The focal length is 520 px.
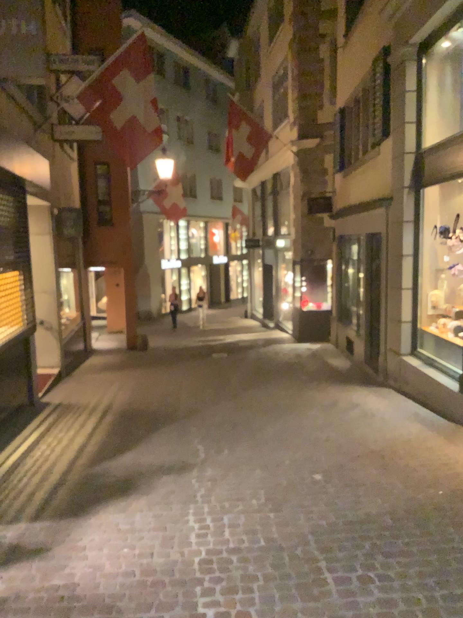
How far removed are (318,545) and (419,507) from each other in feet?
3.01

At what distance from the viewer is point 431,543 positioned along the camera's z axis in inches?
123

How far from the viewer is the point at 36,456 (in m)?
4.79

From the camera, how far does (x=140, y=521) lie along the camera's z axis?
3.49m

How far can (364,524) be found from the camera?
3.39 m

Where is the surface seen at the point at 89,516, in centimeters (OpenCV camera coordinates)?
(-97, 148, 358)

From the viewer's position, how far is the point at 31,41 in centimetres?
408

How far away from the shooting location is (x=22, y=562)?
3.01 meters

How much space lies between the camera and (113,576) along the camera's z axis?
2.84m

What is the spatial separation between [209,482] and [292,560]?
1.26 meters

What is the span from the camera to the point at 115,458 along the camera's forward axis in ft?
15.5

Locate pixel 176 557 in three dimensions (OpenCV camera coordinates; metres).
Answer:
(-0.32, 1.49, 3.04)

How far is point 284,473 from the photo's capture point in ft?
14.1

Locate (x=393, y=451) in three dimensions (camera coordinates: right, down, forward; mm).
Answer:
(1478, 1355, 4715)
